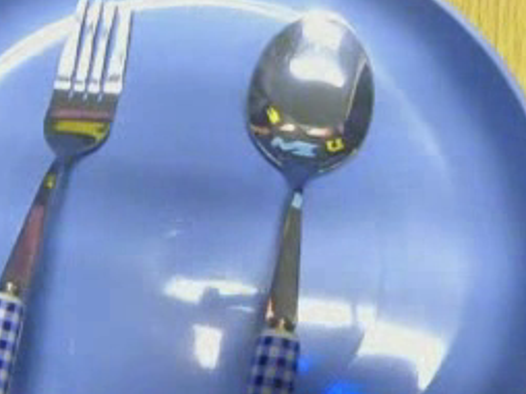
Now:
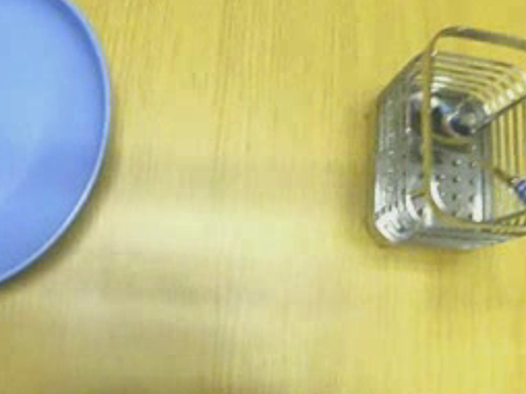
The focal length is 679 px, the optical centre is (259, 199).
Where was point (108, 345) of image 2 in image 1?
out of view
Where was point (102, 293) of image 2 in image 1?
out of view
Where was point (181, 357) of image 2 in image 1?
out of view
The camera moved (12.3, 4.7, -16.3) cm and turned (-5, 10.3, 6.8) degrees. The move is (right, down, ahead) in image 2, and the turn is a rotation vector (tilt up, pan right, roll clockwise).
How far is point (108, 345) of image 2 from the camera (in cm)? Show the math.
Same point in image 1: out of view, so can't triangulate
Depth by eye ≈ 34.5 cm
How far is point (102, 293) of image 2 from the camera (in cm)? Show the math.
Same point in image 1: out of view, so can't triangulate
Depth by eye ≈ 35.1 cm
